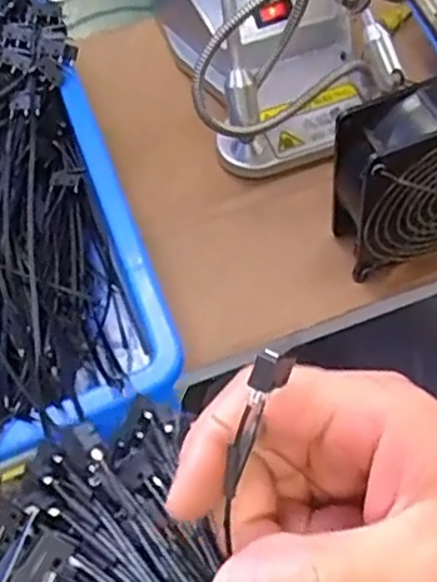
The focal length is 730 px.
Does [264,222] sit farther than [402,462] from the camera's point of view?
Yes

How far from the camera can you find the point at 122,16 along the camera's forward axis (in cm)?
61.6

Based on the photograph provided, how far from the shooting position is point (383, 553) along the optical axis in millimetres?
210

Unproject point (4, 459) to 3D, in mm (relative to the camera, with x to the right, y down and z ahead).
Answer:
(-99, 77, 353)

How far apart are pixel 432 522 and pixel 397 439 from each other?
0.081ft

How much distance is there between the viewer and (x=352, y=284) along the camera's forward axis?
469 mm

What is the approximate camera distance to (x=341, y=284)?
47.1 centimetres

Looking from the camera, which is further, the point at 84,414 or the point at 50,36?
the point at 50,36

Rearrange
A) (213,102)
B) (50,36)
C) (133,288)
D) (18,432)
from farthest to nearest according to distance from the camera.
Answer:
(213,102)
(50,36)
(133,288)
(18,432)

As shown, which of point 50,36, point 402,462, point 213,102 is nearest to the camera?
point 402,462

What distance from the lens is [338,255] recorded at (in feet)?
1.578

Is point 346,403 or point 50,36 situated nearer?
point 346,403

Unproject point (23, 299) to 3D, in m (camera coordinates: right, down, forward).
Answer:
(-0.114, 0.004, 0.435)

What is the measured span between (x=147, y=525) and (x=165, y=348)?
13.7 centimetres

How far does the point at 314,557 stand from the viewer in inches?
8.16

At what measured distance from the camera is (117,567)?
24.4cm

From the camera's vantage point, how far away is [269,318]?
0.468 meters

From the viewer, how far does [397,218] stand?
1.384 feet

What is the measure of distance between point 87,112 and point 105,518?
284 mm

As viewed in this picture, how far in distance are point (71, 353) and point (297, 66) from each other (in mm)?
286

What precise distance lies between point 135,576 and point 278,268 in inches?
10.72

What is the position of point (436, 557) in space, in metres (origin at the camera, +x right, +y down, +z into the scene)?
(0.061, 0.074, 0.212)

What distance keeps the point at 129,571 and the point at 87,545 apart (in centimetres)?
1.8
